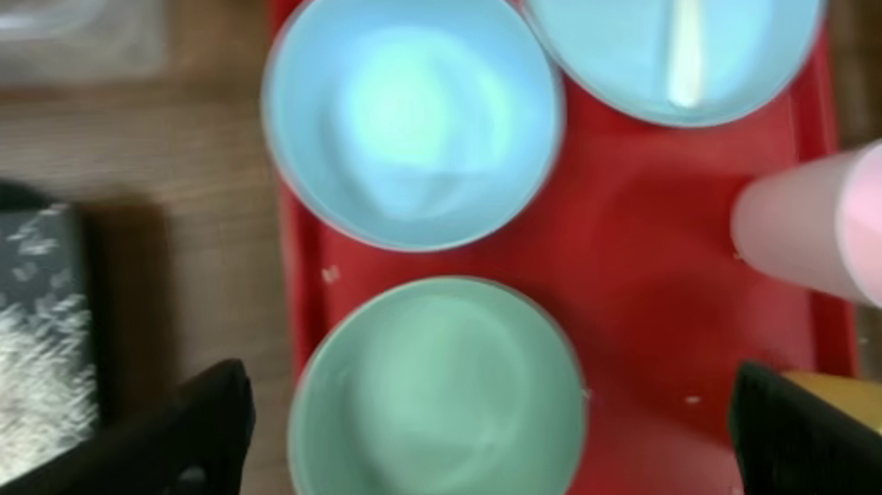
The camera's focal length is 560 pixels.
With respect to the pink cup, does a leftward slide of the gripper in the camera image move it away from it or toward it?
away from it

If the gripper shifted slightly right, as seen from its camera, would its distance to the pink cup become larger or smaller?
smaller

